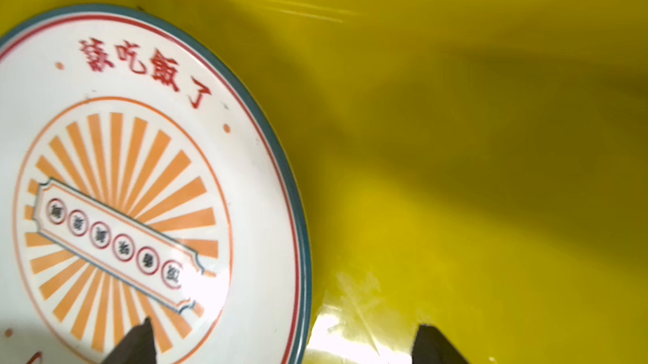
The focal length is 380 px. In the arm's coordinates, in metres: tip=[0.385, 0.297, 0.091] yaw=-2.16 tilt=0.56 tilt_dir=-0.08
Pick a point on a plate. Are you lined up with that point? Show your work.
Plate: at (114, 202)
Going straight down, the gripper lands at: (314, 271)
Offset right in the image ≈ -0.097 m
Offset up in the image ≈ 0.018 m
Image right, in the arm's axes = (cos(yaw), sin(yaw)) = (cos(-2.16), sin(-2.16)) = (-0.556, -0.831)
Image up, in the arm's axes = (-sin(yaw), cos(yaw)) = (0.831, -0.556)
Move = offset right · image right + offset up · image up = -0.097 · (-0.556, -0.831) + 0.018 · (0.831, -0.556) = (0.069, 0.071) m
Target = tip + move = (0.385, 0.297) + (0.069, 0.071) = (0.454, 0.368) m
Length of the move = √(0.069² + 0.071²) = 0.099 m
Lined up (within 0.02 m)? 0.099 ≥ 0.02, so no
